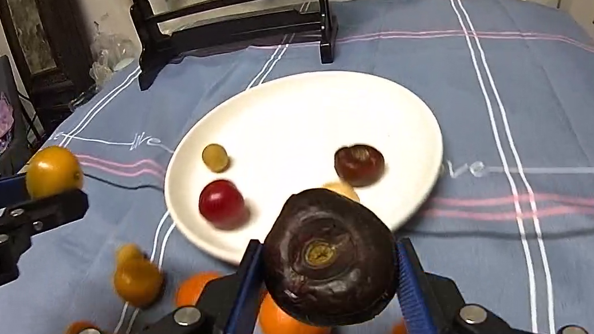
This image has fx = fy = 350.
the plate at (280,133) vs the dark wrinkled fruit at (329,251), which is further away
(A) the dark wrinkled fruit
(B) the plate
(B) the plate
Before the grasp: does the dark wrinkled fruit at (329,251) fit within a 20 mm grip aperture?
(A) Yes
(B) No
(B) No
